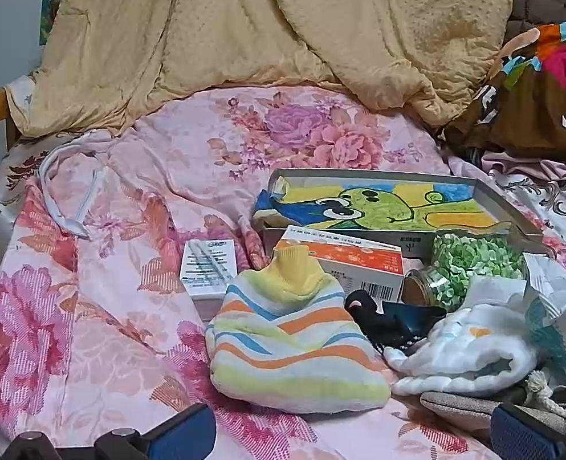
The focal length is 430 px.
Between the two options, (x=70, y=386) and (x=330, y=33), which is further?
(x=330, y=33)

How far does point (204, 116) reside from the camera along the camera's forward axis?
0.80 m

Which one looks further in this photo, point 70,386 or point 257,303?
point 257,303

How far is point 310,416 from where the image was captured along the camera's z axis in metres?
0.23

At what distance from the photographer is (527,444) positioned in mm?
92

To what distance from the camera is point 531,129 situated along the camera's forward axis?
0.68m

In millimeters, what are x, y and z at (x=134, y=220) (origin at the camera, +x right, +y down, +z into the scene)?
(-137, -13, 377)

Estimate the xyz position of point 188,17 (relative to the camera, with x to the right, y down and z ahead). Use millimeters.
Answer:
(-234, -498, 893)

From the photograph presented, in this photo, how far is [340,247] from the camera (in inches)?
16.88

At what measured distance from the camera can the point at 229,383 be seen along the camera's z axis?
0.22m

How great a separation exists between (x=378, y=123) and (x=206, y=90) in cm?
36.5

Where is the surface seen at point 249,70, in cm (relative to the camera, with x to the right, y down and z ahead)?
(-7.8, -33.8, 86.1)

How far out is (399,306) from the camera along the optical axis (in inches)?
13.54

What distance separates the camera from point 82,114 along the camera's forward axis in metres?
0.73

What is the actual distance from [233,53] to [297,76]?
0.493 ft

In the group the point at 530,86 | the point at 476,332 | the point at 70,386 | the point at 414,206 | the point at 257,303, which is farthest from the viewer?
the point at 530,86

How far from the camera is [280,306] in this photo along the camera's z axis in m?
0.33

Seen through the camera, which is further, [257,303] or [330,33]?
[330,33]

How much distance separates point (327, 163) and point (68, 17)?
0.85 metres

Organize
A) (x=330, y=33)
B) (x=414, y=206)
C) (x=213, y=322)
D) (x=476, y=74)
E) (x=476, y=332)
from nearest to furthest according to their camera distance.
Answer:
(x=476, y=332) → (x=213, y=322) → (x=414, y=206) → (x=476, y=74) → (x=330, y=33)

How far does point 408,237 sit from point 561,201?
0.34 m

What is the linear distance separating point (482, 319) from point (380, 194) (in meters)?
0.43

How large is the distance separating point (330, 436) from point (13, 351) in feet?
0.64
